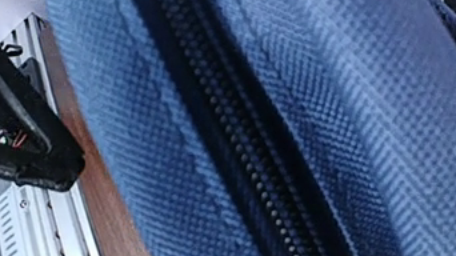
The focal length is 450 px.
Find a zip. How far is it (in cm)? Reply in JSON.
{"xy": [283, 207], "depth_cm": 6.6}
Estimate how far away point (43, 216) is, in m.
0.466
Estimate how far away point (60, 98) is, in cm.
55.2
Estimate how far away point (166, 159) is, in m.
0.064
